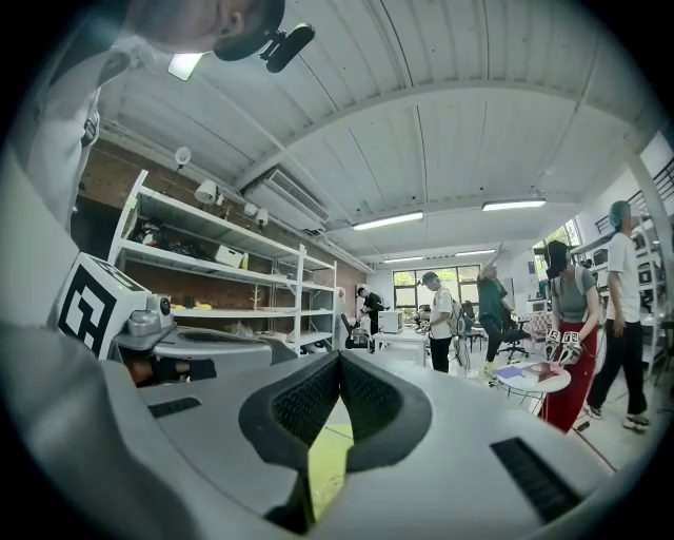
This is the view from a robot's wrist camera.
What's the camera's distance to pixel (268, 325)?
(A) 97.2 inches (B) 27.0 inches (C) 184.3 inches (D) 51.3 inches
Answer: (A) 97.2 inches
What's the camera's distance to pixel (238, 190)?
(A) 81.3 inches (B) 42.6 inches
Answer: (A) 81.3 inches
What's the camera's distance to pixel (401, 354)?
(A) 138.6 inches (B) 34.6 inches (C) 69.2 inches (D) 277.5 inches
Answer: (C) 69.2 inches
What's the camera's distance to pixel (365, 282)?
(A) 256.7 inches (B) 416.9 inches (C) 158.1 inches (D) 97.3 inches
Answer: (A) 256.7 inches
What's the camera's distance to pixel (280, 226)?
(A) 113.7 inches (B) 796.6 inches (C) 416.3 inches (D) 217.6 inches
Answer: (A) 113.7 inches
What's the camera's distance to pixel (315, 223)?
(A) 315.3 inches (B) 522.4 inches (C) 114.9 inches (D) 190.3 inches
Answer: (C) 114.9 inches
